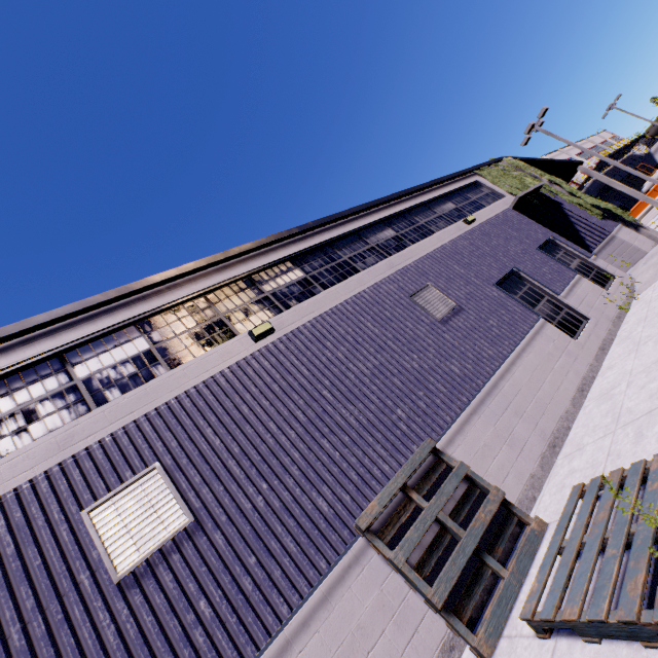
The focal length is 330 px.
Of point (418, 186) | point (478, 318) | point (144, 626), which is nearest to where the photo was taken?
point (144, 626)

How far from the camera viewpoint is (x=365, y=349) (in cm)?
698

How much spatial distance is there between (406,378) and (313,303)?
8.70 ft

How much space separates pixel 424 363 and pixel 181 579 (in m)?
5.41

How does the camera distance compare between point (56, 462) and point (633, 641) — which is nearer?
point (633, 641)

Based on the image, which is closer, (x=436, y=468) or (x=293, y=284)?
(x=436, y=468)

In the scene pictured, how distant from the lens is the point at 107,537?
4.12 m

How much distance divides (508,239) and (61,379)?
12926 millimetres

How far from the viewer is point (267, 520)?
4602 millimetres

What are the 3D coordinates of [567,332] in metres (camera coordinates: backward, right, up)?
(-8.97, 6.49, -0.10)

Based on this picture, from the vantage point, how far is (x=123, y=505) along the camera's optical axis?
4.37 meters

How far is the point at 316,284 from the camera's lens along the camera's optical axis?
26.9ft

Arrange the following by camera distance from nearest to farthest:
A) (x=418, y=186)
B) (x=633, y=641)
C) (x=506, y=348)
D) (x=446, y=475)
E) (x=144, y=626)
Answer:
(x=633, y=641) < (x=144, y=626) < (x=446, y=475) < (x=506, y=348) < (x=418, y=186)

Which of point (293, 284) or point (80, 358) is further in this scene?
point (293, 284)

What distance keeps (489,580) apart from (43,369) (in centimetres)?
766

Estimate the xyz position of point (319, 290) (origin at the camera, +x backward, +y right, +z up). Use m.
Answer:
(-8.09, -0.24, 0.95)

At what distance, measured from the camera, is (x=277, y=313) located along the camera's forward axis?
24.1 ft

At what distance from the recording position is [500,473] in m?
5.76

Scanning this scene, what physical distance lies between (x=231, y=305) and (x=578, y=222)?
15384mm

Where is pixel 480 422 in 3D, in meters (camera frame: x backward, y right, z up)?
(-6.37, 2.93, -1.80)

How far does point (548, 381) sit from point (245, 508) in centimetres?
687

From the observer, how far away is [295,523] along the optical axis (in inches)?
183

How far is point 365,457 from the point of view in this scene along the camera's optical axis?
5.47 metres
